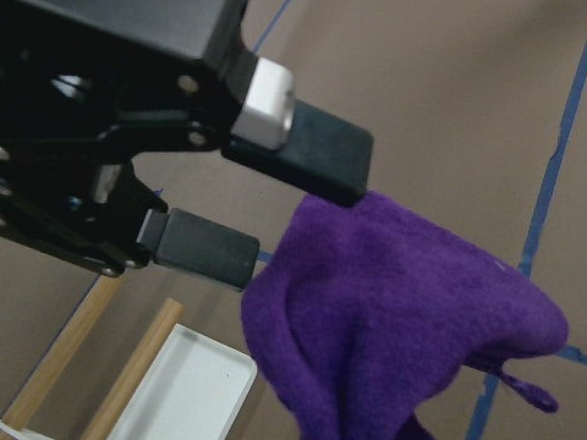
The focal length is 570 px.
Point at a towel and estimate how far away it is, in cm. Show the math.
Location: (369, 306)
Edges: (243, 323), (566, 323)
Size in the image = 566 - 243 = 323 px
True size ~ 10.6 cm
Depth = focal length * true size / size in the image = 570 * 10.6 / 323 = 18.7 cm
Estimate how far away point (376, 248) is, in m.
0.190
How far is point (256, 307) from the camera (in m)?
0.183
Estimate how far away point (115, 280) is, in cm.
41.1
